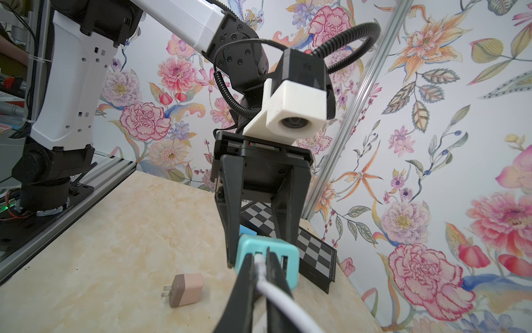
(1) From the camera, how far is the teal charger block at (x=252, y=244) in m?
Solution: 0.120 metres
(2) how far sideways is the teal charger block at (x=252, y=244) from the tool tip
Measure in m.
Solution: 0.006 metres to the left
